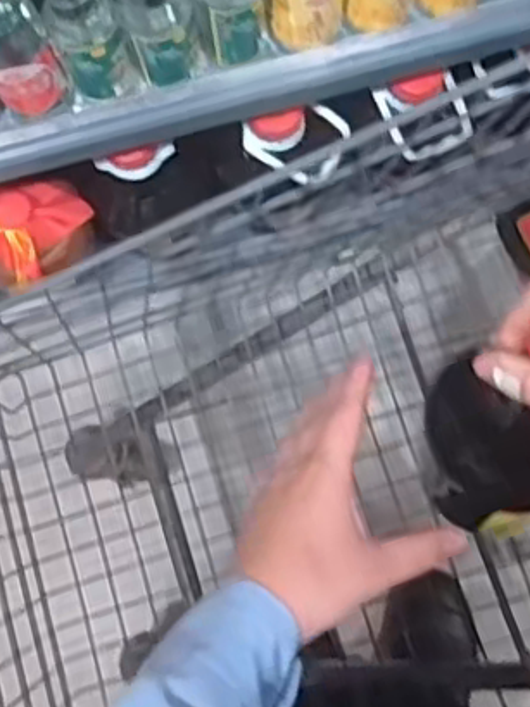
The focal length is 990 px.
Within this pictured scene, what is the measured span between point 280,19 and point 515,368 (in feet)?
1.346

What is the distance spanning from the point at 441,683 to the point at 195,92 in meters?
0.502

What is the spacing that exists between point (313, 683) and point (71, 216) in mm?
495

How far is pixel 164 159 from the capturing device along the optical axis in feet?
3.107

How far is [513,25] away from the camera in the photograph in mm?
800

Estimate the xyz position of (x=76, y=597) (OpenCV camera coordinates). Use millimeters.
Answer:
(-146, 186, 801)

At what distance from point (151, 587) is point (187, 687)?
0.390 metres

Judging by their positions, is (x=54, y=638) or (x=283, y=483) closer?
(x=283, y=483)

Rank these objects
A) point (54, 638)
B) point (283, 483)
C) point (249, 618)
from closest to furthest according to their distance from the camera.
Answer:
1. point (249, 618)
2. point (283, 483)
3. point (54, 638)

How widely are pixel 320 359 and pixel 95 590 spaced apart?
25.8 cm

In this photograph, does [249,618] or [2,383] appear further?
[2,383]

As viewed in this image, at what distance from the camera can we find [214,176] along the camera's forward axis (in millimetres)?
1016

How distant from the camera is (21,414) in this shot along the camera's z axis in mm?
808

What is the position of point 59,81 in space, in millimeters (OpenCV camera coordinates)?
(-160, -211, 747)

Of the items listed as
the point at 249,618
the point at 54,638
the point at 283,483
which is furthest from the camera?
the point at 54,638

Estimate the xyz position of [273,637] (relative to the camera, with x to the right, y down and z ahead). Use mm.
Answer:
(3, 124, 465)

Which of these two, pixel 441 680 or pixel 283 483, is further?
pixel 441 680

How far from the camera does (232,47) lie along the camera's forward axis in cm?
74.7

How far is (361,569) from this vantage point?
498 millimetres

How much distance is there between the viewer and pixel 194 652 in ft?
1.481

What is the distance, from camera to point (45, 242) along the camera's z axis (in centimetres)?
99.8

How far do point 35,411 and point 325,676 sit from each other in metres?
0.337

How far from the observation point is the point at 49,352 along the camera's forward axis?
77.9 cm
